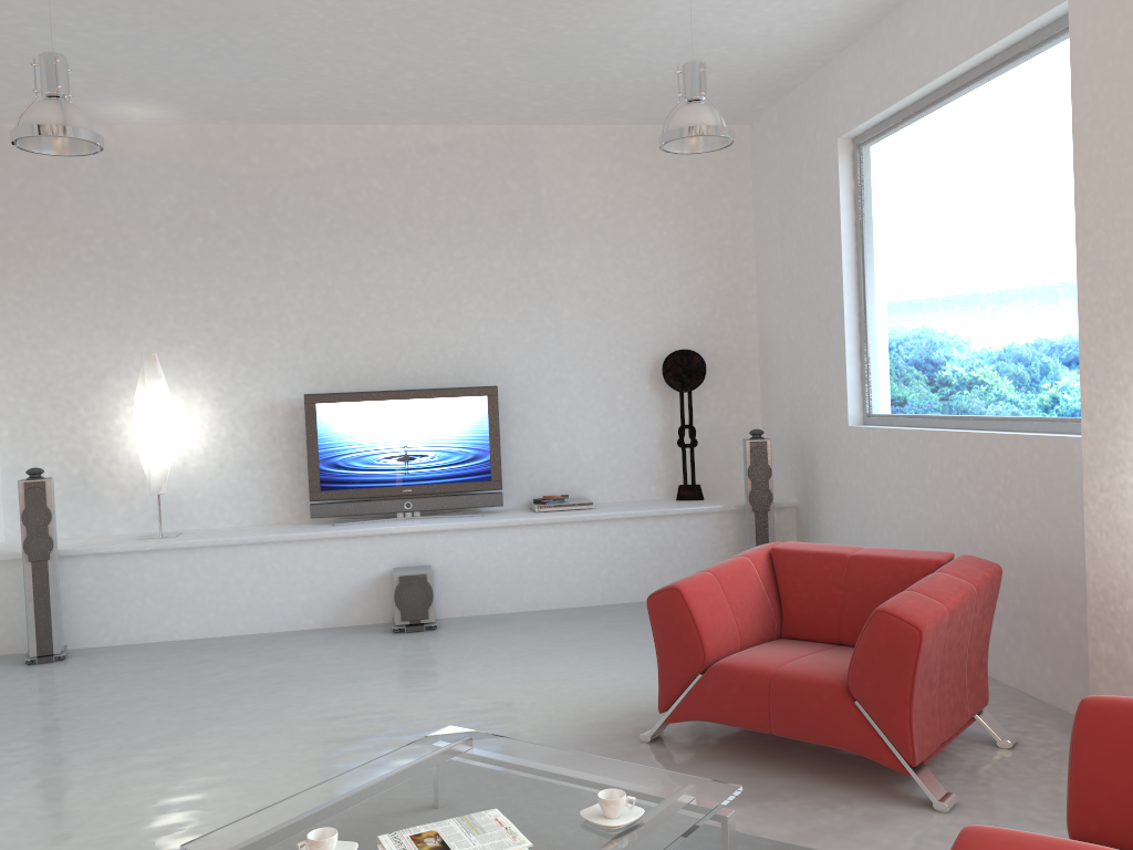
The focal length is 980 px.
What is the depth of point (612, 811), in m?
2.68
